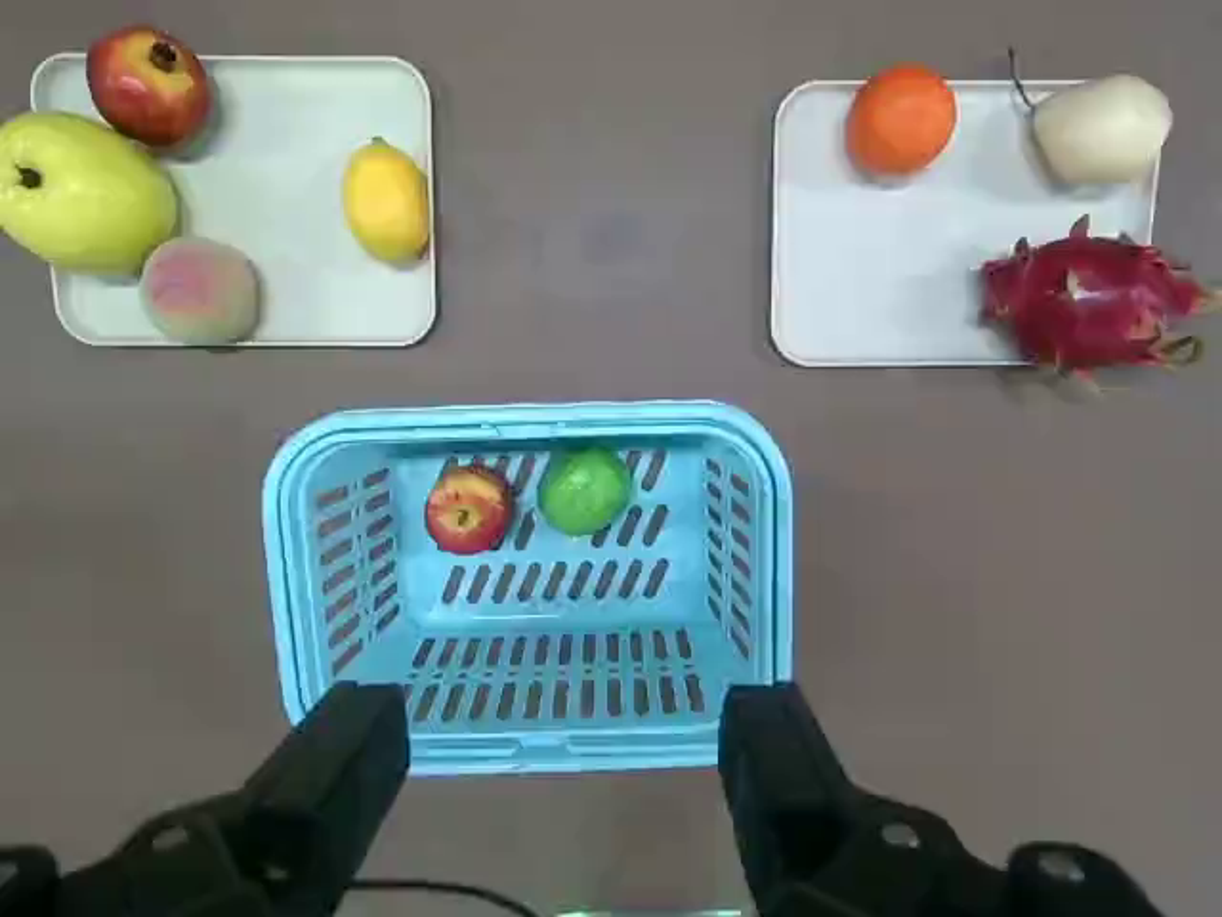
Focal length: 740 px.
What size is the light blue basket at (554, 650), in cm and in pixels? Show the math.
Actual size: about 31.9 cm
Edge pixels: (271, 595), (789, 582)
Apparent size = sqrt((789 - 271)^2 + (595 - 582)^2) = 518 px
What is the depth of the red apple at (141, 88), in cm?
48.9
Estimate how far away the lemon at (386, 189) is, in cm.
53.3
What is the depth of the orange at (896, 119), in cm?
50.5
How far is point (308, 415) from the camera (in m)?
0.613
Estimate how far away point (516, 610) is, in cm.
64.1
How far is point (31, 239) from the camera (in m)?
0.506
